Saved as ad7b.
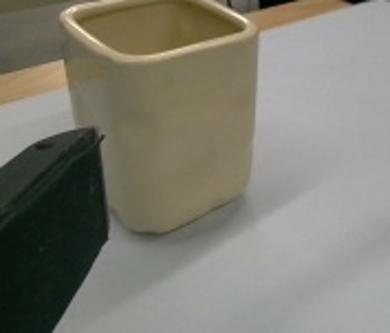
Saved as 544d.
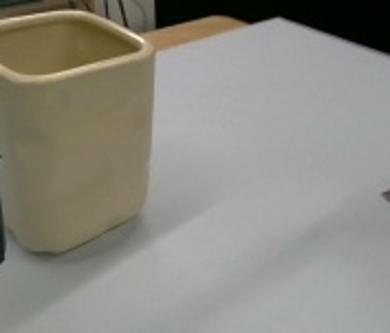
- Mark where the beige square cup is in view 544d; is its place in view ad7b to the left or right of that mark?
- Right
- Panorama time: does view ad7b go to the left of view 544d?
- Yes
